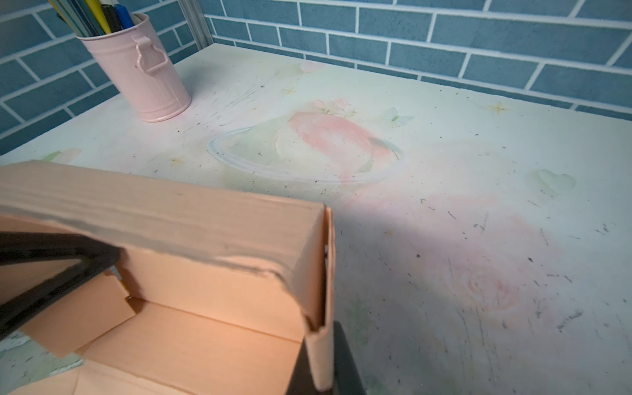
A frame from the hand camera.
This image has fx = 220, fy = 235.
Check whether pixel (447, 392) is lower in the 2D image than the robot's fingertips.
Yes.

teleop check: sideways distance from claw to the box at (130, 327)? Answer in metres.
Measured left/right from the fingertips, the box at (130, 327) sits 0.146 metres left.

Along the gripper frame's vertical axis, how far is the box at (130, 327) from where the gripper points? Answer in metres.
The TCP, moving up or down in gripper coordinates to center on the box at (130, 327), needs to go 0.066 metres down.

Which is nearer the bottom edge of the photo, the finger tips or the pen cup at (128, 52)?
The finger tips are closer to the bottom edge than the pen cup at (128, 52).

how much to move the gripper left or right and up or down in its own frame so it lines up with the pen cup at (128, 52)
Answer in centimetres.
The alignment correction needed for the pen cup at (128, 52) in the tool frame is 27.2 centimetres left and 12.7 centimetres up.

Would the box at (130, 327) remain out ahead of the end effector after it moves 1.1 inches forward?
yes

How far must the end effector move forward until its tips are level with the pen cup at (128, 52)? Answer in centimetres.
The fingertips would draw level with the pen cup at (128, 52) after a forward move of 30.4 centimetres.

